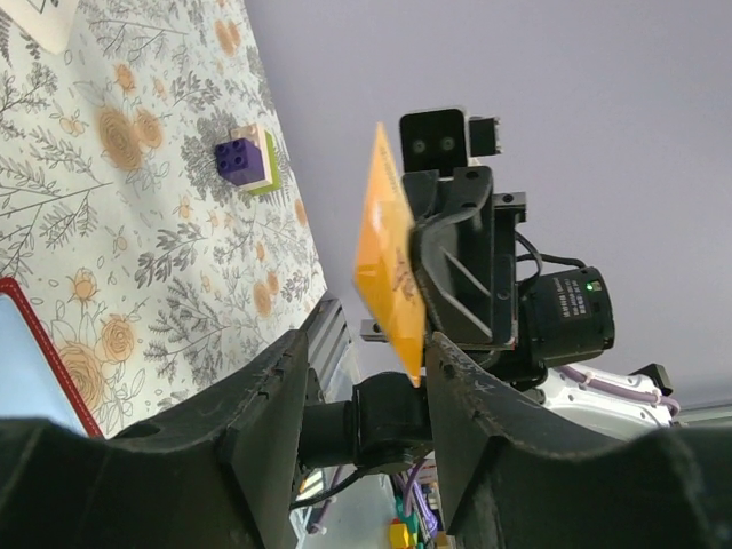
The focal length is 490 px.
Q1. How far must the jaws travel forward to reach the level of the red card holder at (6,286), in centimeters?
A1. That'd be 6.4 centimeters.

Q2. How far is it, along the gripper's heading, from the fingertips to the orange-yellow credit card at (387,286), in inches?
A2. The orange-yellow credit card at (387,286) is 0.5 inches ahead.

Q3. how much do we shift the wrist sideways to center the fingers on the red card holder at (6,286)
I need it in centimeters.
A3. For the red card holder at (6,286): 17.1 centimeters left.

